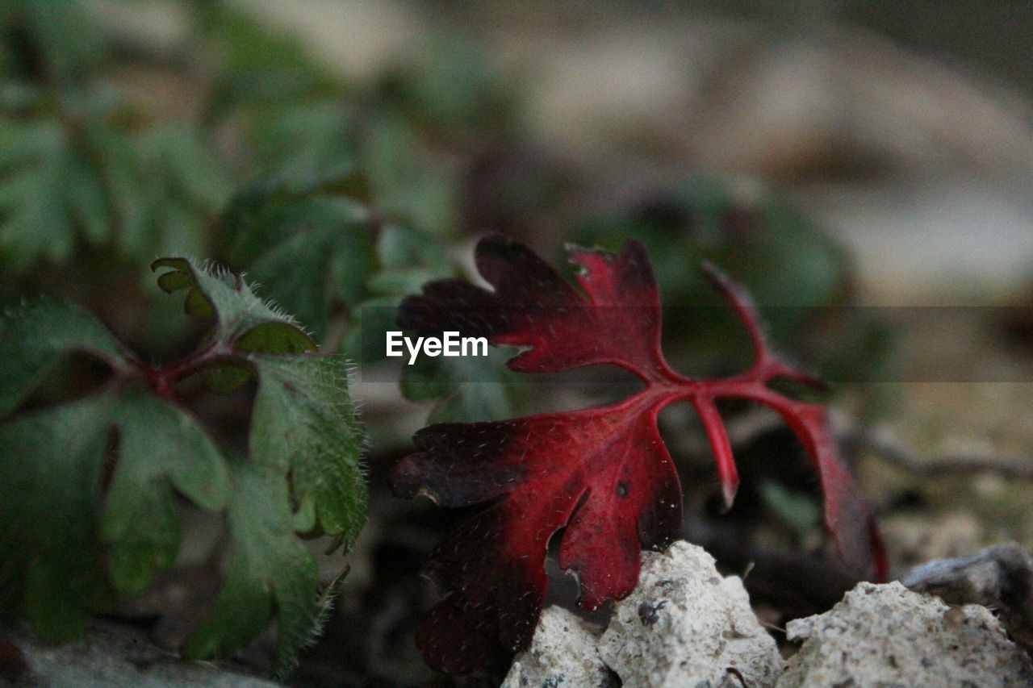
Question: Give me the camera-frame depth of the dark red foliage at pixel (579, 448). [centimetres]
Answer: 13.9 cm

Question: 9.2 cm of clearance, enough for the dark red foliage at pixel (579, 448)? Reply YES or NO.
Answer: YES

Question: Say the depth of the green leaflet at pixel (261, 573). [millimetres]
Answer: 127 mm

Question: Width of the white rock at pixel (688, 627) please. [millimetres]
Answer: 16 mm

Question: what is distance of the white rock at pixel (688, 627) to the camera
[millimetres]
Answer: 131 mm

